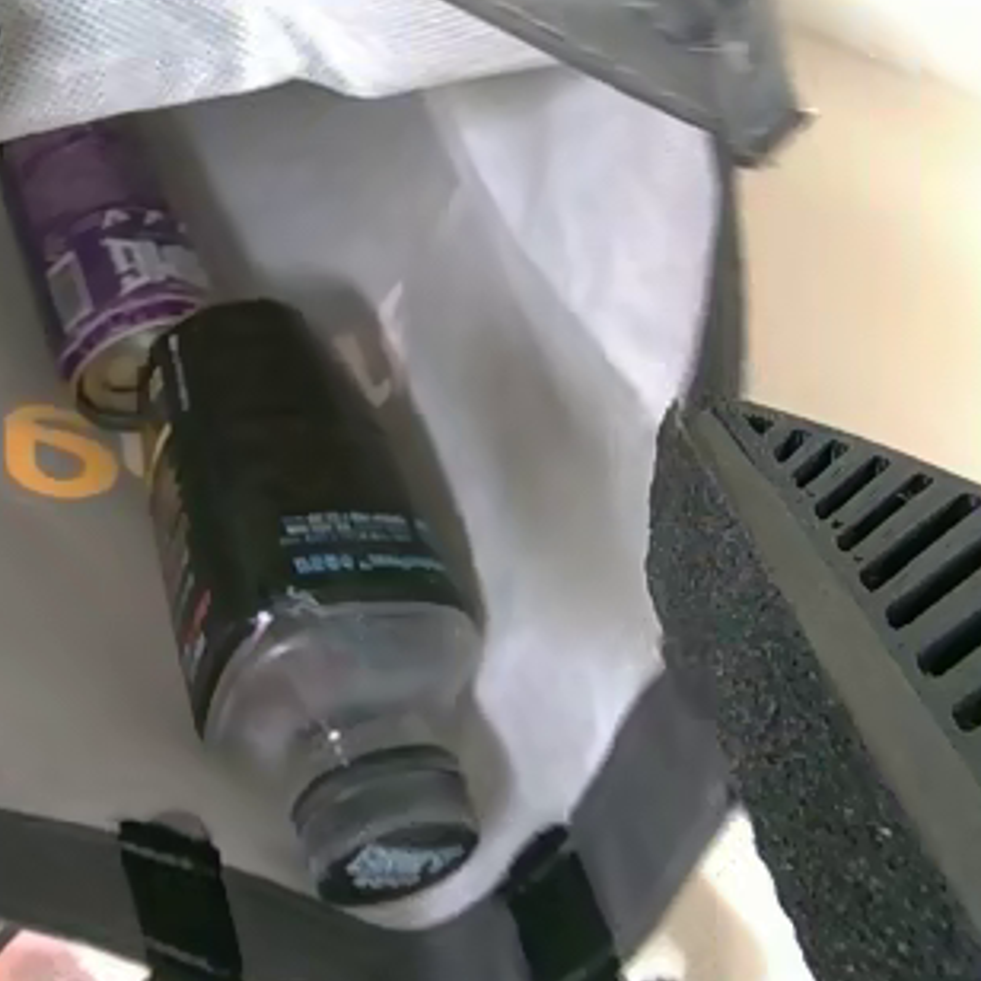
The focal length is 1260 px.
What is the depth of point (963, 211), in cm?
38.4
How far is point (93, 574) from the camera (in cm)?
35.3
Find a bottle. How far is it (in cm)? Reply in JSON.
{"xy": [313, 536], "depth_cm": 30.6}
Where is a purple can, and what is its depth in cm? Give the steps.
Position in the image: (100, 253)
Edges: (37, 294), (188, 245)
Apparent span = √((188 - 37)² + (294 - 245)²) = 159 px
Actual span ≈ 5.3 cm
Depth = focal length × actual span / apparent span = 1260 × 5.3 / 159 = 42.0 cm
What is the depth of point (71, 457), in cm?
39.2
